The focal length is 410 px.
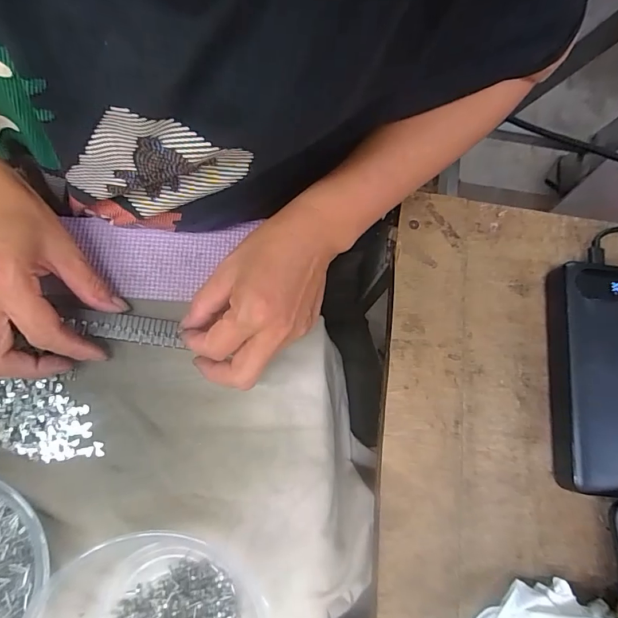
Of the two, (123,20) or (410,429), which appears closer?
(123,20)

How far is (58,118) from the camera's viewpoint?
0.700 feet

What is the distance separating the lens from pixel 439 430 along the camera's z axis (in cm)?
27.3

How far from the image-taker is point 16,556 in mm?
241

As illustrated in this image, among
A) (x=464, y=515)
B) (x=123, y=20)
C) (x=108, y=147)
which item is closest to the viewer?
(x=123, y=20)

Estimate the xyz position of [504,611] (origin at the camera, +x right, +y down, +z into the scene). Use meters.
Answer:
(0.114, 0.178, 0.227)

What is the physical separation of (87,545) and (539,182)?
1388mm

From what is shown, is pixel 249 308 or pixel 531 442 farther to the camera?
pixel 531 442

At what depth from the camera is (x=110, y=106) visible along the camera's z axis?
0.660 feet

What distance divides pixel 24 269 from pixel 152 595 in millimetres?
222

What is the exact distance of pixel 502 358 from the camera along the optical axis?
29.1cm

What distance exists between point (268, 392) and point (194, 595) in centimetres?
14.1

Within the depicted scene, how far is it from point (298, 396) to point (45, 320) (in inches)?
6.74

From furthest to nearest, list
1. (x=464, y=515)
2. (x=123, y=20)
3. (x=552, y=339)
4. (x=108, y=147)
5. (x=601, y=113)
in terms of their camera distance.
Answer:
1. (x=601, y=113)
2. (x=552, y=339)
3. (x=464, y=515)
4. (x=108, y=147)
5. (x=123, y=20)

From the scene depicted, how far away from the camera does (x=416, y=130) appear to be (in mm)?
271

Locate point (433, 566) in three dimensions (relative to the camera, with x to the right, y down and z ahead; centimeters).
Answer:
(7.9, 16.5, 25.0)

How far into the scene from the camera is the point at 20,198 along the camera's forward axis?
258 mm

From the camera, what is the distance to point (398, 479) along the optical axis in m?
0.264

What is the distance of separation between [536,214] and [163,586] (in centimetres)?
38.0

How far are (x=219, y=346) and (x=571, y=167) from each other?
1371 millimetres

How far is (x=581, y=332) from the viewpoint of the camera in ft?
0.902

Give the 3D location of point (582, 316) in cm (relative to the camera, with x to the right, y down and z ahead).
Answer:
(18.6, 0.6, 27.7)

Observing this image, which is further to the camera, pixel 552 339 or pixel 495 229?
pixel 495 229
